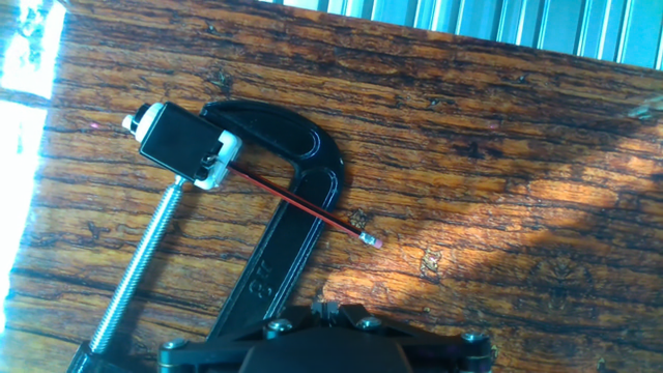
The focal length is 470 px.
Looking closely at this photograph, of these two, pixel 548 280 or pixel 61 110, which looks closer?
pixel 61 110

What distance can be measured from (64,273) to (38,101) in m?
0.15

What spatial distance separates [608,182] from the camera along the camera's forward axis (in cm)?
43.8

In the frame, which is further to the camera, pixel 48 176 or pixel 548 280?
pixel 548 280

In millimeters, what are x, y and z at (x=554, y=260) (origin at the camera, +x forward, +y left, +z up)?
(435, -204, -73)

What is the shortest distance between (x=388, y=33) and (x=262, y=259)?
231 mm

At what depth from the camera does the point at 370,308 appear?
1.399ft

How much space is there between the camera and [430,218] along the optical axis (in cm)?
42.8

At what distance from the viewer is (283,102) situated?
418 millimetres

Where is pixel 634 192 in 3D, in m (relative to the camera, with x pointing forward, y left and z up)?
(0.439, -0.280, -0.009)

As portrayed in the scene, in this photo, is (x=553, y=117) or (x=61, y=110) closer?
(x=61, y=110)

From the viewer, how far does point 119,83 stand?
1.341ft

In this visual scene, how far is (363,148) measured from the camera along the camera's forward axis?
42.4cm

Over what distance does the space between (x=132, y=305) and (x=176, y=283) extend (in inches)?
1.67

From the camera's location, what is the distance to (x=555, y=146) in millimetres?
434

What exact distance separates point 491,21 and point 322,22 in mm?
156

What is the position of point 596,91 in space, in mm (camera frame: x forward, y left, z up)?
(436, -242, 84)

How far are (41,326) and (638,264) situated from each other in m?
0.54

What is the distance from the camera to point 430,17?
1.404ft

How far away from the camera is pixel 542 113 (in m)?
0.43

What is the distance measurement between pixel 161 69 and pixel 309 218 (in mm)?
183
